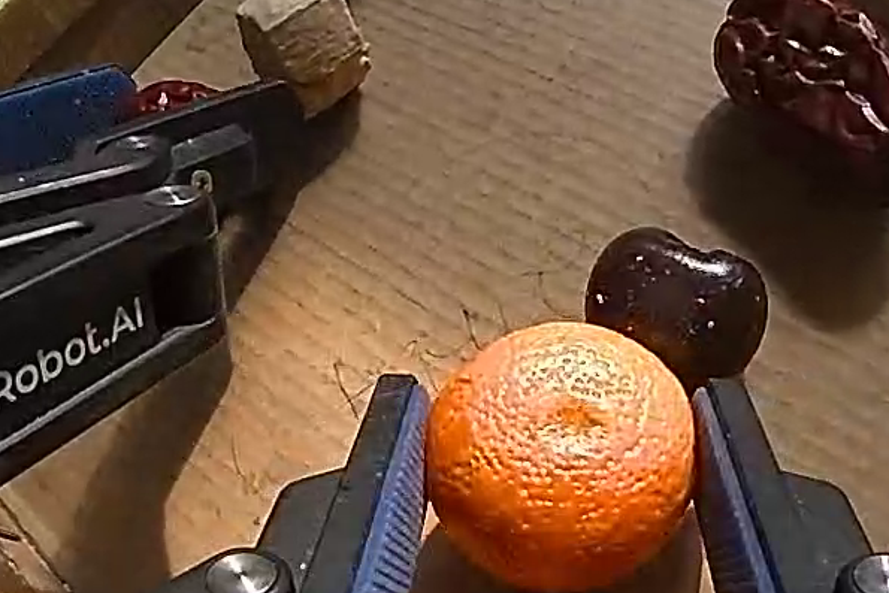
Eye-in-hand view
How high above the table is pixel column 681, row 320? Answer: 0.022 m.
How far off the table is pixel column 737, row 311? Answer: 0.020 m.
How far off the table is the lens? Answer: 0.141 m.
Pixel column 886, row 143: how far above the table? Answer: 0.024 m.
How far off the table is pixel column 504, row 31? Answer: 0.000 m.
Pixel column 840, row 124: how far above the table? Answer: 0.024 m.
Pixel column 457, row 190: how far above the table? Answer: 0.000 m.
